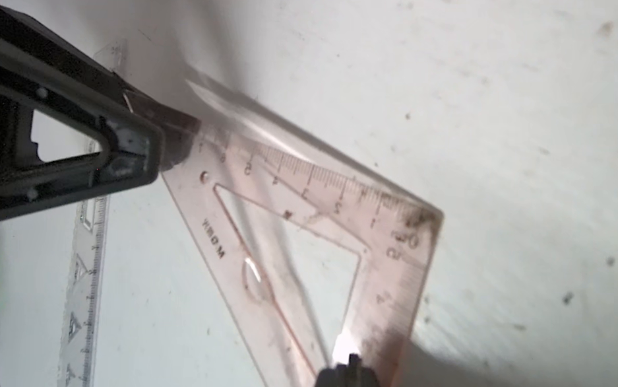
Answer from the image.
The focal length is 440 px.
(1) Does the spot at pixel (567, 179) fall at a range of less than 11 cm from the camera? (Y/N)
Solution: Y
(2) Give the range difference of the spot at pixel (283, 73) relative to the spot at pixel (419, 381). (in cm) Digits only.
Solution: 3.3
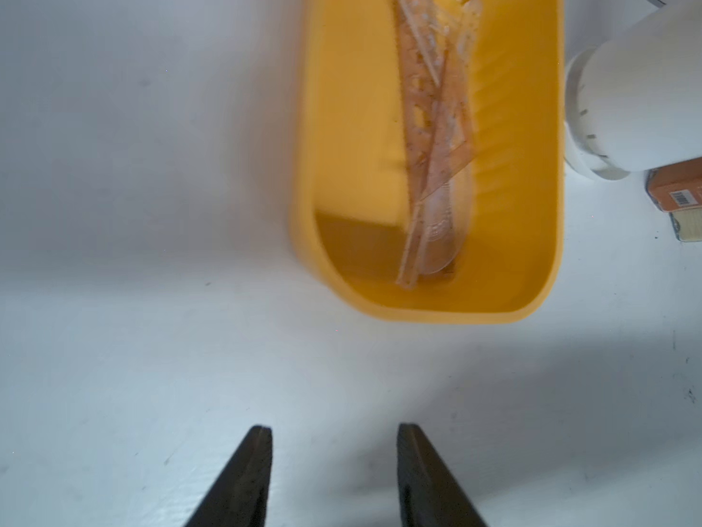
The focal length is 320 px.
(3) Does the yellow storage box at (523, 173) fall at a range of less than 40 cm from the camera? (Y/N)
Solution: Y
(4) Give the range difference of the spot at pixel (678, 263) relative to the spot at pixel (24, 306). (in cm) Digits only.
Solution: 24.7
